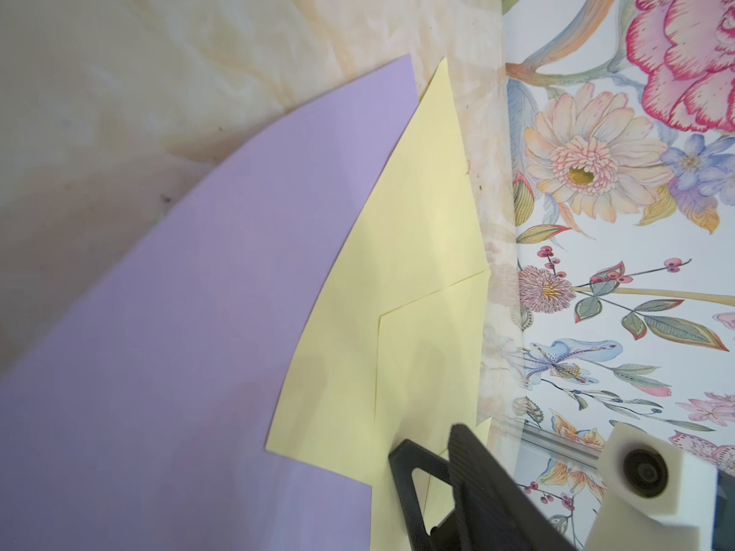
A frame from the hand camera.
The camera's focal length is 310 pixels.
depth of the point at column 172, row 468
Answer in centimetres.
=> around 7.6cm
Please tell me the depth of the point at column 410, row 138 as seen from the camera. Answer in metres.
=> around 0.151m
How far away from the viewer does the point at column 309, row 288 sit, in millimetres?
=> around 107mm
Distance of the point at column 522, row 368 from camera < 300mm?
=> nope
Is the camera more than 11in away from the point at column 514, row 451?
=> yep
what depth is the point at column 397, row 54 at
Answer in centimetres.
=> around 13.3cm
